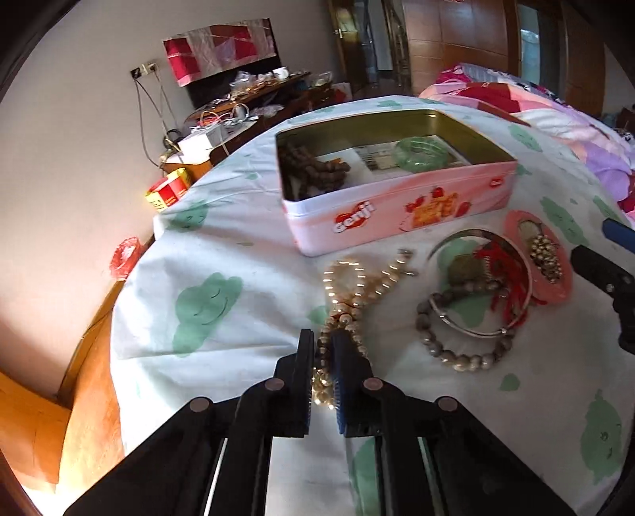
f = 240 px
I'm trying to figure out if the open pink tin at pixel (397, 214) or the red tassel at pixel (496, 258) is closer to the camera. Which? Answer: red tassel
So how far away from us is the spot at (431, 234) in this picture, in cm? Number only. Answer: 16.5
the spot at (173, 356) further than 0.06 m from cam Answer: Yes
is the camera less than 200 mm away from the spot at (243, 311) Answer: Yes
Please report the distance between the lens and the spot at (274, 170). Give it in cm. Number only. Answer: 26.0
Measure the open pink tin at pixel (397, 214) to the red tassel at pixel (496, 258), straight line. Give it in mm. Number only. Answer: 72
